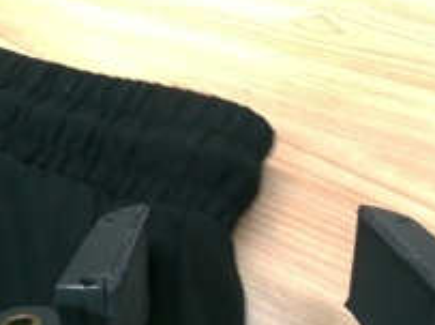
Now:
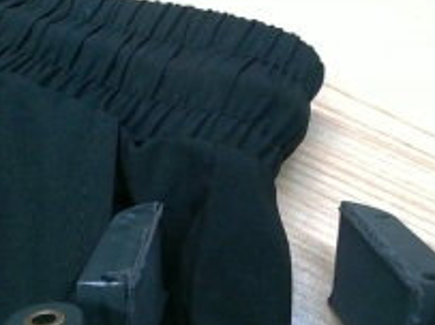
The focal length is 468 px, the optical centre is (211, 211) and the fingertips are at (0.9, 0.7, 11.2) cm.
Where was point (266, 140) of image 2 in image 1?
[224, 201]
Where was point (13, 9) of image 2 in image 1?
[1, 90]
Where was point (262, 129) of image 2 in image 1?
[220, 191]
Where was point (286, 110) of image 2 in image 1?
[240, 174]
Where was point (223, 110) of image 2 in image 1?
[187, 176]
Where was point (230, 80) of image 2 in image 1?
[192, 149]
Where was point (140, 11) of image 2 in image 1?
[113, 88]
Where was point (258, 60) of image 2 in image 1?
[215, 131]
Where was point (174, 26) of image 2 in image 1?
[143, 102]
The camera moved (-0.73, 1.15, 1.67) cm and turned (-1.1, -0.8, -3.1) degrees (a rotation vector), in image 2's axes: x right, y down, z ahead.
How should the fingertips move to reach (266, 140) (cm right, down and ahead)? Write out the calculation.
Match in image 1: (224, 201)
Lens distortion: small
With the camera's turn undone = (224, 201) rotated by (1.1, 0.8, 3.1) degrees = (231, 193)
Shift in y = 193 - 140 = 53 px
Pixels from centre = 193 - 211 = -18 px
Depth = (focal length × move down - pixels from centre × move ahead) / shift = (468 × 1.15 - (-18) × 1.67) / 53 = (538.2 - (-30.06)) / 53 = 568.26 / 53 = 10.7 cm
Right of the camera = (x - centre x) × depth / focal length = (266 - 211) × 10.7 / 468 = 1.3 cm
Down from the camera = (y - centre y) × depth / focal length = (140 - 211) × 10.7 / 468 = -1.6 cm
From the fingertips = (right, down, depth) - fingertips = (1.3, -1.6, 10.7) - (0.9, 0.7, 11.2) = (0.4, -2.3, -0.5) cm
Would closing now pinch that exact spot? no
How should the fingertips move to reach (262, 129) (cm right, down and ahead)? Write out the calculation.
Match in image 1: (220, 191)
Lens distortion: small
With the camera's turn undone = (220, 191) rotated by (1.1, 0.8, 3.1) degrees = (228, 183)
Shift in y = 183 - 129 = 54 px
Pixels from centre = 183 - 211 = -28 px
Depth = (focal length × move down - pixels from centre × move ahead) / shift = (468 × 1.15 - (-28) × 1.67) / 54 = (538.2 - (-46.76)) / 54 = 584.96 / 54 = 10.8 cm
Right of the camera = (x - centre x) × depth / focal length = (262 - 211) × 10.8 / 468 = 1.2 cm
Down from the camera = (y - centre y) × depth / focal length = (129 - 211) × 10.8 / 468 = -1.9 cm
From the fingertips = (right, down, depth) - fingertips = (1.2, -1.9, 10.8) - (0.9, 0.7, 11.2) = (0.3, -2.6, -0.4) cm
Would closing now pinch that exact spot? no
